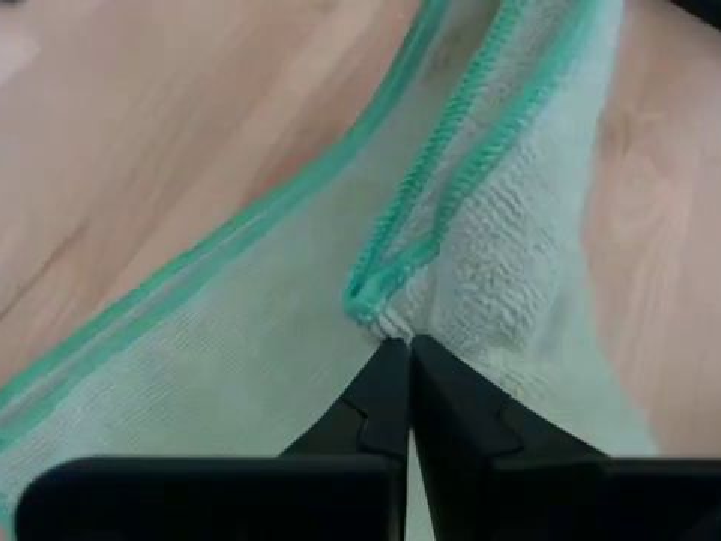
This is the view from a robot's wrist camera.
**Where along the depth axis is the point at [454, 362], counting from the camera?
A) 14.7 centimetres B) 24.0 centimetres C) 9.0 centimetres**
C

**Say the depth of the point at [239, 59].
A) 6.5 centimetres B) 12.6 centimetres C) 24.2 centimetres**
C

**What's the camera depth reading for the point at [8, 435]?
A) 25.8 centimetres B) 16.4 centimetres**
B

